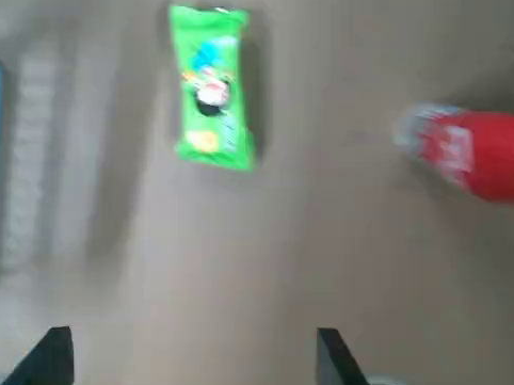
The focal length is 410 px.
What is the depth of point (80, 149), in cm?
37.6
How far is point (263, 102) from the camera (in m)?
0.349
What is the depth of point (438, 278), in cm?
37.1
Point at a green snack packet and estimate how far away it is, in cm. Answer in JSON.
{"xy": [214, 132], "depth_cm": 32.6}
